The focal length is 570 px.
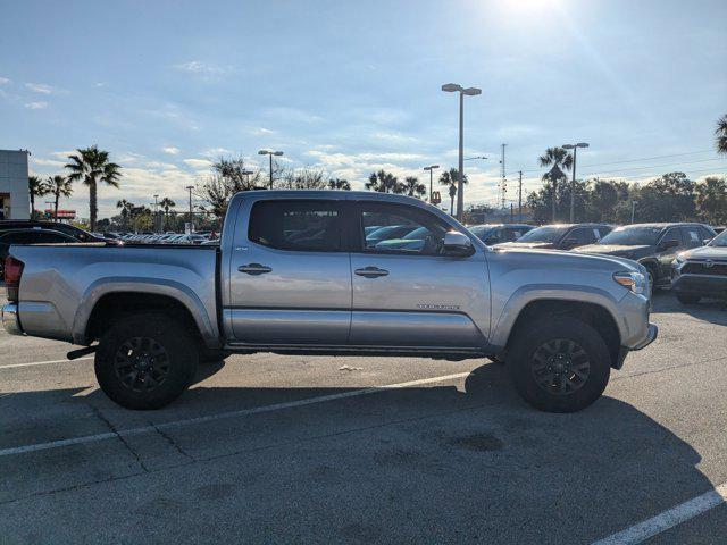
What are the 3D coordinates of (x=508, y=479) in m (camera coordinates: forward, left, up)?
(3.69, -0.94, -1.34)

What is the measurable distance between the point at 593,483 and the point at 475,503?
87 cm

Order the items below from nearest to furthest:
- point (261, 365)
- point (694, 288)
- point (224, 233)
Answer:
point (224, 233) < point (261, 365) < point (694, 288)

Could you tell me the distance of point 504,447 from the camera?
4.23m

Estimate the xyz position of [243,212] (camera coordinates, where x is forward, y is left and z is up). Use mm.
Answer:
(5121, 1078, 536)

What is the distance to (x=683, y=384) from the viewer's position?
588cm

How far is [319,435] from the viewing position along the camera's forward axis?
446cm

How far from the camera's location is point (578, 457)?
4.08 meters

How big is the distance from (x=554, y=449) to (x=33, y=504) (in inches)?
136

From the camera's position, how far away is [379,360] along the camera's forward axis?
275 inches

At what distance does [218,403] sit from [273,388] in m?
0.64

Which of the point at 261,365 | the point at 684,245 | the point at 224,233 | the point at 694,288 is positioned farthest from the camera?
the point at 684,245

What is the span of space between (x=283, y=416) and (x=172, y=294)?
55.7 inches

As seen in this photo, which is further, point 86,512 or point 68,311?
point 68,311

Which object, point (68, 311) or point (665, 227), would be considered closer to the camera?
point (68, 311)

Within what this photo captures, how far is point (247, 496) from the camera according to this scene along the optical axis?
11.2ft

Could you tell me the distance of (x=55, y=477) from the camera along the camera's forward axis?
3.69 meters

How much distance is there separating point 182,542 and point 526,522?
1.84 m

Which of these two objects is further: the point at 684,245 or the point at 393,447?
the point at 684,245

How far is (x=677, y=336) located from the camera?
8367 millimetres

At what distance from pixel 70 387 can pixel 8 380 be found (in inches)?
30.6

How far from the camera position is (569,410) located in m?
4.98

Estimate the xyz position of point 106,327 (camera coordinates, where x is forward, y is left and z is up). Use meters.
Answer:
(5.21, 2.35, -0.50)
